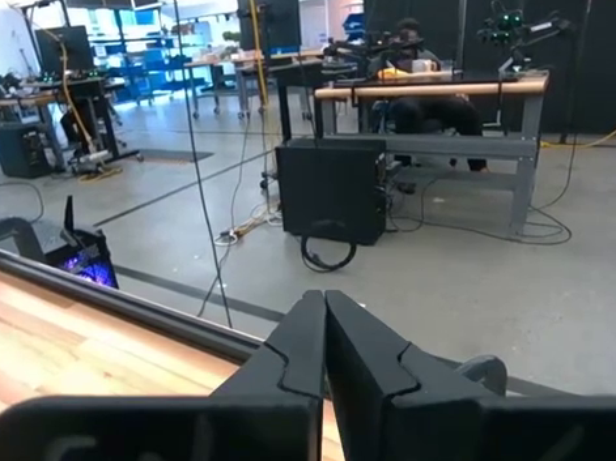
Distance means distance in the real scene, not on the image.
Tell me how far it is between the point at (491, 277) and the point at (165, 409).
Somewhere around 90.4 in.
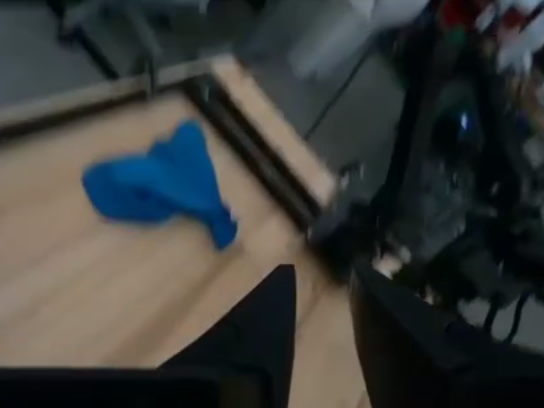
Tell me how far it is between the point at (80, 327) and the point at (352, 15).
Somewhere around 105.6 in.
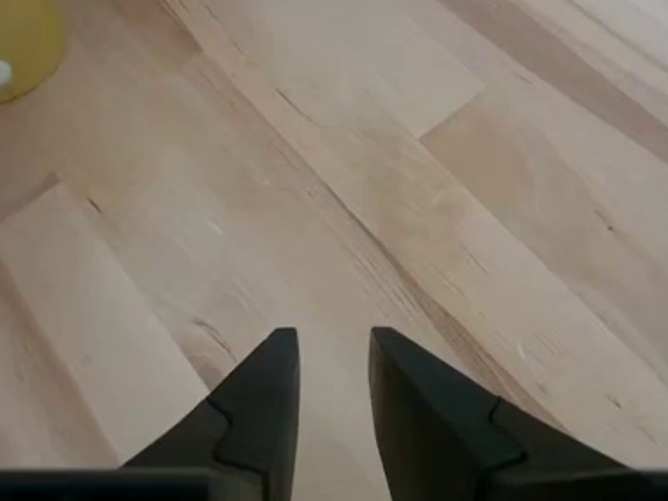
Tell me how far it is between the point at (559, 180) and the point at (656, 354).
Somewhere around 3.2 in.
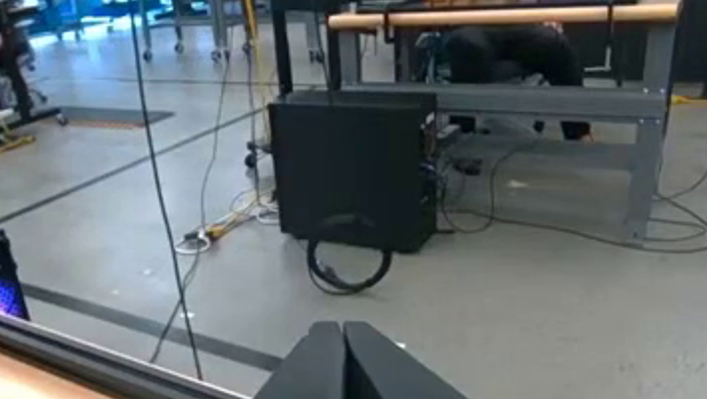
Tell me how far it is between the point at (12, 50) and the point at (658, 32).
Somewhere around 164.5 in.
